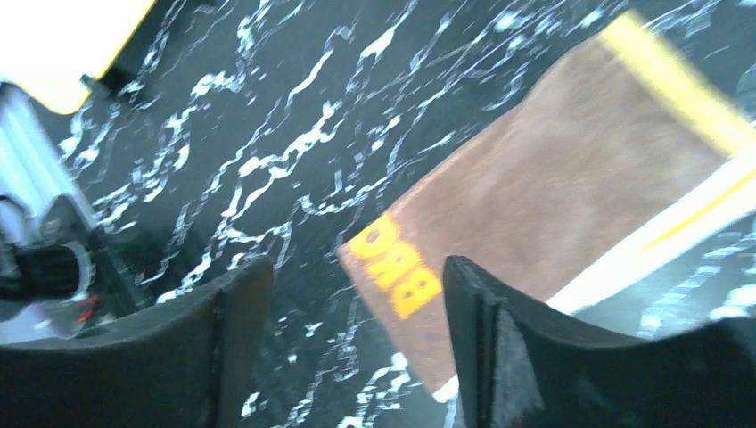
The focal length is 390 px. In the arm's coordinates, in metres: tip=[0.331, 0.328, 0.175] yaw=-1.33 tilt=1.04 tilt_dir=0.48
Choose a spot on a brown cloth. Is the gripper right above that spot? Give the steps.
Brown cloth: at (581, 164)
Spot straight below the gripper: (438, 262)
Offset right in the image ≈ 0.098 m
Offset up in the image ≈ 0.060 m
Image right, in the arm's axes = (cos(yaw), sin(yaw)) = (cos(-1.33), sin(-1.33)) = (0.238, -0.971)
Image up, in the arm's axes = (-sin(yaw), cos(yaw)) = (0.971, 0.238)
Move = offset right * image right + offset up * image up = 0.098 * (0.238, -0.971) + 0.060 * (0.971, 0.238) = (0.082, -0.081) m
Goal = tip + move = (0.331, 0.328) + (0.082, -0.081) = (0.413, 0.247) m
Distance to move = sqrt(0.082^2 + (-0.081)^2) = 0.115 m
Lined up (within 0.02 m)? 0.115 >= 0.02, so no
